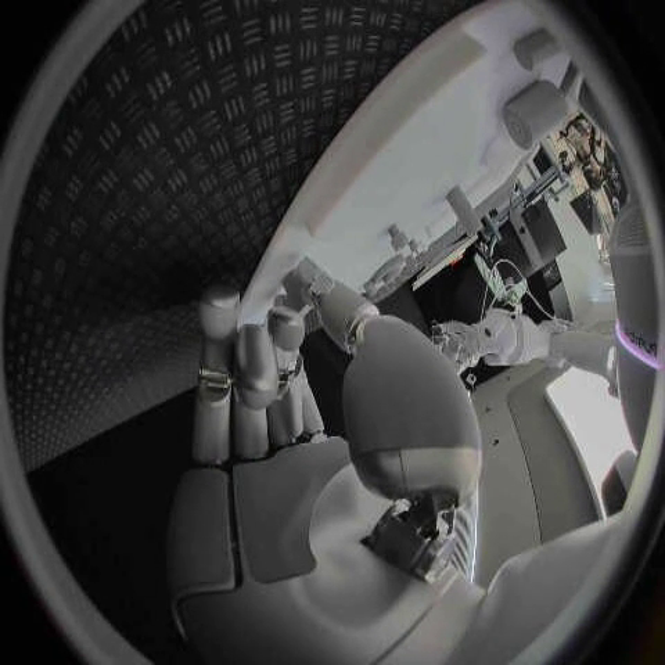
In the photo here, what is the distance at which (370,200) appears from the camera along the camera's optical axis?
9.0 centimetres

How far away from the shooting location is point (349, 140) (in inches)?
2.44

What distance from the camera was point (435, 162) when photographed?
83mm

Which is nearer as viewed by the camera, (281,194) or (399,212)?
(281,194)

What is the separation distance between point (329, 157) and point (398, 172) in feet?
0.121

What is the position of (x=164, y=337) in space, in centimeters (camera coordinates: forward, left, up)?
(10.2, 11.7, -0.3)

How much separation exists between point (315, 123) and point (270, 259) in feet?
0.217

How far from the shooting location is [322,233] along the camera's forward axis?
3.67 inches

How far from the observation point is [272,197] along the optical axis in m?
0.079

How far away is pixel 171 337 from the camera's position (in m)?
0.109

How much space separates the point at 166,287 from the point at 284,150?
0.261 ft

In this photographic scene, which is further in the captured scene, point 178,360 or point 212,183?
point 178,360

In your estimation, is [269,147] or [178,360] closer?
[269,147]

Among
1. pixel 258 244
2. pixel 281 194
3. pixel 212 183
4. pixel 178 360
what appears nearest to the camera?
pixel 212 183

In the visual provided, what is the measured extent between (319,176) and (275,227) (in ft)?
0.120

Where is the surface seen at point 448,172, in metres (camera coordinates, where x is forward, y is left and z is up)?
(0.099, -0.087, 0.093)

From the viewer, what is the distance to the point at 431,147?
7.0cm

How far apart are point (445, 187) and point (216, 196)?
0.537 feet

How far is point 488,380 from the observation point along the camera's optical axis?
2.116 m

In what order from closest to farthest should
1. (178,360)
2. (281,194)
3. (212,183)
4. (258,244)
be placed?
(212,183) < (281,194) < (258,244) < (178,360)

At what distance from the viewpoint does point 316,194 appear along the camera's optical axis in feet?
0.261

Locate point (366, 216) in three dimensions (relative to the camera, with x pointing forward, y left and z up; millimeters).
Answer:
(105, -24, 57)

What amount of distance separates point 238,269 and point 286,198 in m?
0.047
